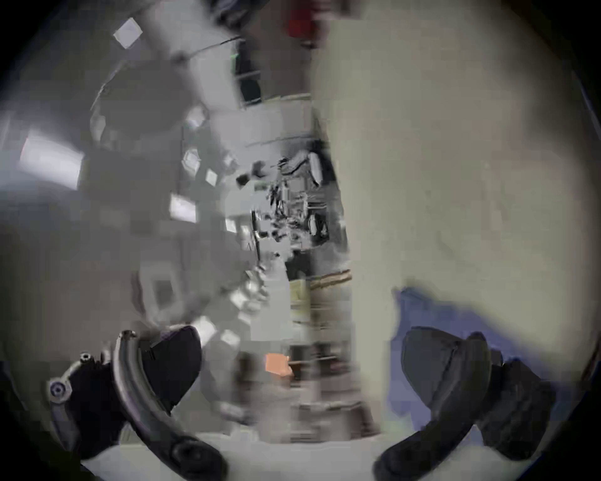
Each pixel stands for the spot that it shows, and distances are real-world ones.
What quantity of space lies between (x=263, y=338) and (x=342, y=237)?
5.774 meters

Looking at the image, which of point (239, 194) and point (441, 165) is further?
point (239, 194)

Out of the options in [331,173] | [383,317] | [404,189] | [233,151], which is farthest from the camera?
[233,151]

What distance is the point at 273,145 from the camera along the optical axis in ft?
10.763

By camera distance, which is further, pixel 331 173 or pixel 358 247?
pixel 331 173

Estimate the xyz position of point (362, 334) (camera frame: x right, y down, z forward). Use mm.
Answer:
(373, 559, 937)

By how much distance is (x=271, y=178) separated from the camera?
2.511 m

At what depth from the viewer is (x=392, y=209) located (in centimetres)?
51.8

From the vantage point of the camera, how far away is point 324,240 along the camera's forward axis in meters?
3.862

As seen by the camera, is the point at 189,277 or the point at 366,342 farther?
the point at 189,277

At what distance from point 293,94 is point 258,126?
77.82 inches

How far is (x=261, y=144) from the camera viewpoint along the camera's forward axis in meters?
3.190

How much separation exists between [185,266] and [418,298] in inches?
280.75

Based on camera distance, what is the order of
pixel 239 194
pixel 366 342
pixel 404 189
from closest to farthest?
pixel 404 189, pixel 366 342, pixel 239 194

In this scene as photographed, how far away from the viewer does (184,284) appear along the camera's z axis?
5542 mm

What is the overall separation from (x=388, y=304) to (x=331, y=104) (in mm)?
996

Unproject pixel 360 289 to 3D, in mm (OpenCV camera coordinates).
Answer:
(337, 275, 955)

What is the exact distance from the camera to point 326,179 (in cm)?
249.5

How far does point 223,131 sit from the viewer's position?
254.4cm

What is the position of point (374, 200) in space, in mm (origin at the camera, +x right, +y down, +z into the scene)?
(281, -155, 629)

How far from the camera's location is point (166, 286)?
2622mm

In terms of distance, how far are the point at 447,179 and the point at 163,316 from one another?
3.683m

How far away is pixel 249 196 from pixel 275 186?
3861mm
